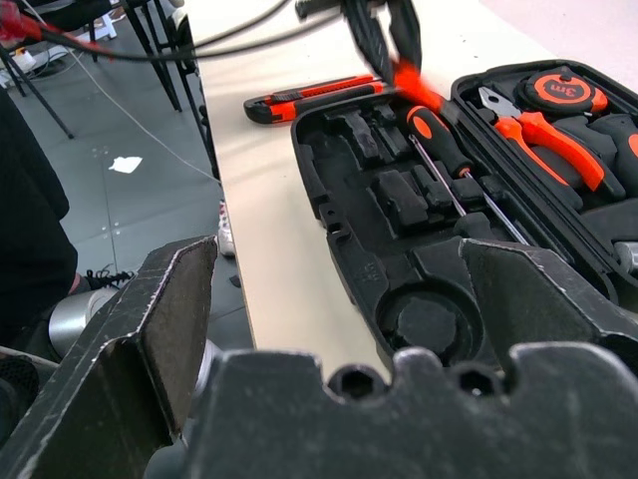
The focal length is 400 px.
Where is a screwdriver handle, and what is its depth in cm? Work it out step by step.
Position in the image: (426, 125)
Edges: (426, 151), (449, 131)
Apparent size = sqrt((449 - 426)^2 + (151 - 131)^2) = 30 px
Real size: about 2.4 cm
Depth = focal length * real size / apparent size = 400 * 2.4 / 30 = 32.0 cm
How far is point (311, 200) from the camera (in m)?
0.273
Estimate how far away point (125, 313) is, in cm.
6.3
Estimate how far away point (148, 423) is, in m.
0.066
